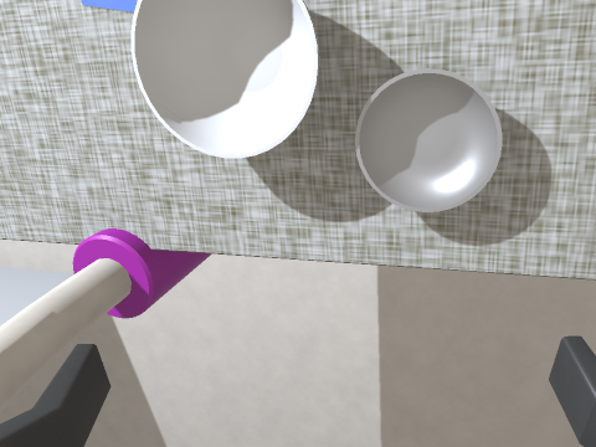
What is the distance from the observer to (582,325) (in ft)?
3.668

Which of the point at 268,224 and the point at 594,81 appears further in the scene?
the point at 268,224

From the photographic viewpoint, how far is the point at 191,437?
166.1 cm

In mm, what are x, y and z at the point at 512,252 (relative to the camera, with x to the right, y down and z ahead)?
(167, 23, 387)

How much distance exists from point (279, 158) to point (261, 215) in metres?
0.056

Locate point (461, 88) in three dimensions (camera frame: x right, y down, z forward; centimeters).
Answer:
(11.3, -9.3, 34.5)

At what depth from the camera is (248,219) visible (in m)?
0.454

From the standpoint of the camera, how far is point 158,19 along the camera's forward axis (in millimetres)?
380

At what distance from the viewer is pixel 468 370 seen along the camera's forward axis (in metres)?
1.253

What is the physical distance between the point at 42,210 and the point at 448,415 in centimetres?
114.9

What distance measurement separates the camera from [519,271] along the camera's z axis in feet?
1.282

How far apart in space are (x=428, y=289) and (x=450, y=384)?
0.273 metres

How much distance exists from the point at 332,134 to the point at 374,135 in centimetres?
3.8

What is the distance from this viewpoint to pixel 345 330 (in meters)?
1.328

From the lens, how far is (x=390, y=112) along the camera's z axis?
37.4 cm
